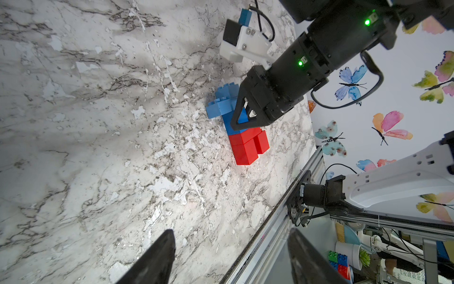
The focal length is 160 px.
left or right from the jaws to the red oblong lego brick at (260, 139)	right
gripper approach offset of the red oblong lego brick at (260, 139)	8.6 inches
